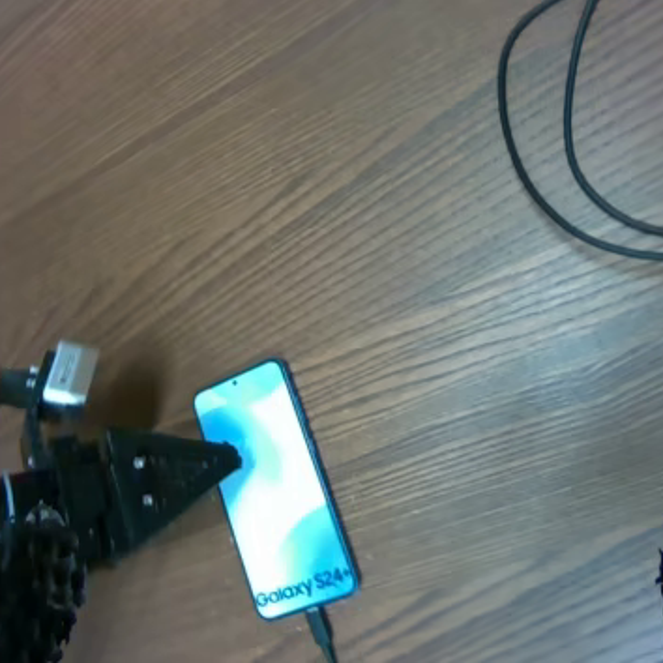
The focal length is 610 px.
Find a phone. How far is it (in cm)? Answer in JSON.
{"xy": [289, 540], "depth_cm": 39.5}
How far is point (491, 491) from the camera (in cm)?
36.3
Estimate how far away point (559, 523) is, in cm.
35.0
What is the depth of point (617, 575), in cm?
33.9
